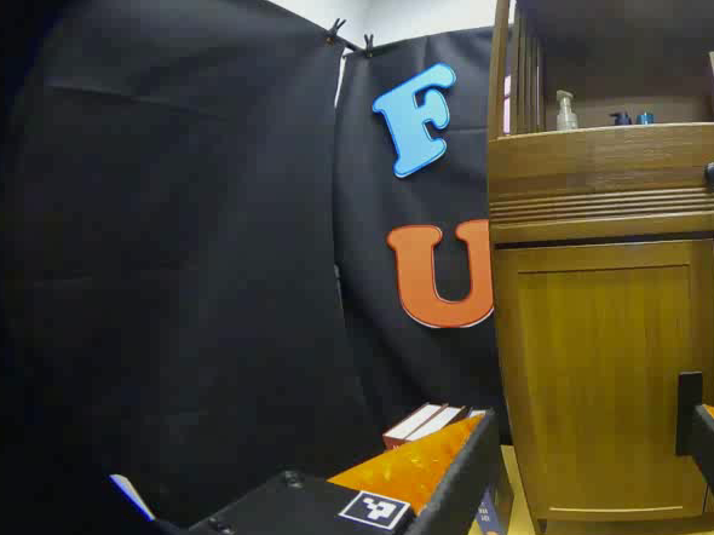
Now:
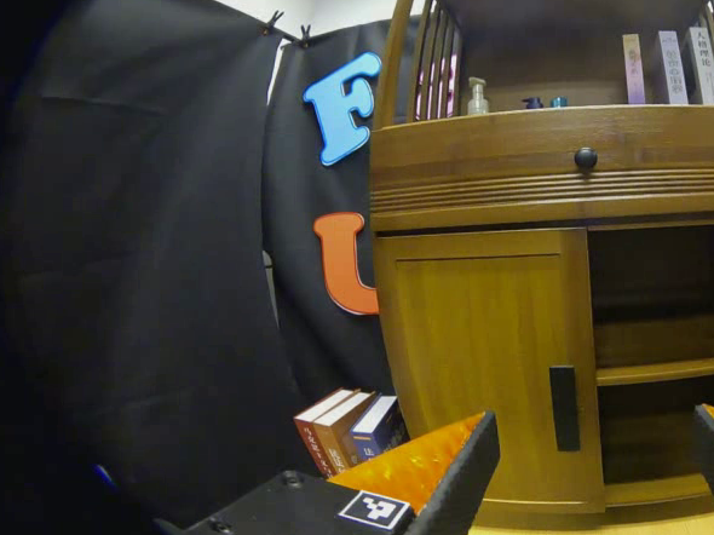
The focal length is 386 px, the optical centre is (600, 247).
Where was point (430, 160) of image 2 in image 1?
[554, 172]
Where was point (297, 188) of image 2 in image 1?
[368, 199]
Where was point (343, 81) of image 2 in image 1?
[414, 92]
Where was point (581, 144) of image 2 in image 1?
[706, 159]
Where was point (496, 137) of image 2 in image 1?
[620, 150]
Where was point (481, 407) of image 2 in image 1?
[598, 417]
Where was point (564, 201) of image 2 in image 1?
[691, 214]
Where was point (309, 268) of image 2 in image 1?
[381, 280]
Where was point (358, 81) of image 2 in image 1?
[431, 93]
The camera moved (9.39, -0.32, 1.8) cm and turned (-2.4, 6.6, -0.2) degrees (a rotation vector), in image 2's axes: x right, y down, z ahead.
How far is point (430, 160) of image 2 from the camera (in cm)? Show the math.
In image 1: (554, 172)
Lens distortion: too large to triangulate
Depth ≈ 40.9 cm
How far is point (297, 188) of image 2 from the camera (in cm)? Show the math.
In image 1: (368, 199)
Lens distortion: too large to triangulate
Depth ≈ 78.2 cm
